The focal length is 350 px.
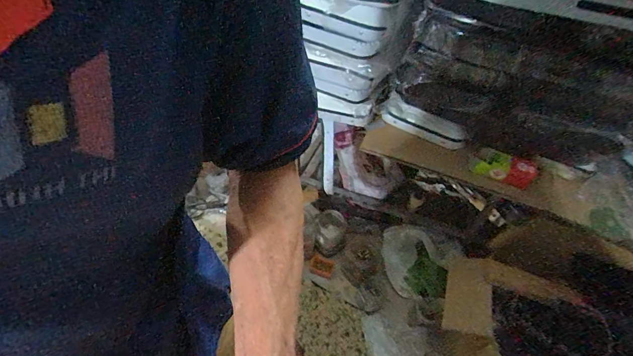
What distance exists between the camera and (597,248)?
1.00 metres

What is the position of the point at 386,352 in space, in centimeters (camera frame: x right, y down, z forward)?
(24.0, 60.3, 119.3)

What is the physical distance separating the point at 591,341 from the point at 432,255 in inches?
22.93

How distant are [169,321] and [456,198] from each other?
4.762ft

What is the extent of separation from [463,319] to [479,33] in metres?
0.93

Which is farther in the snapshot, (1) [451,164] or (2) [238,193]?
(1) [451,164]

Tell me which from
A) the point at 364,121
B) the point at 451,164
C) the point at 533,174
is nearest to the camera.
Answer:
the point at 533,174

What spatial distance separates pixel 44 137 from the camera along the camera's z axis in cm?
15.2

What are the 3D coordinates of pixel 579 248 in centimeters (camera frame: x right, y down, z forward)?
(77.9, 20.8, 102.3)

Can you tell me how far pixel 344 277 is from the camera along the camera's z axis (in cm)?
142.8

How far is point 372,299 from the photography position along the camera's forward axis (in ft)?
4.41

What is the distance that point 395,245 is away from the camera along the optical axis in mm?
1530

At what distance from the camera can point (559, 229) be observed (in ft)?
3.73

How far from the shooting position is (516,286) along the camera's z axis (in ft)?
3.63

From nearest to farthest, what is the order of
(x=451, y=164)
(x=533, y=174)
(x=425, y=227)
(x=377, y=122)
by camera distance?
(x=533, y=174), (x=451, y=164), (x=377, y=122), (x=425, y=227)

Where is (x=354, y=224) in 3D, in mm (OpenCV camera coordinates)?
(173, 212, 1578)

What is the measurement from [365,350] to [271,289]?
1085mm

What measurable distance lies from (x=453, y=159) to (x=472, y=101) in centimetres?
17.5

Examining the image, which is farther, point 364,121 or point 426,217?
point 426,217

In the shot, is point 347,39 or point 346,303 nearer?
point 347,39

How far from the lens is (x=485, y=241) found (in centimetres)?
141.1

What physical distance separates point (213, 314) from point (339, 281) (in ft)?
3.41

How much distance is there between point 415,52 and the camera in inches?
40.64
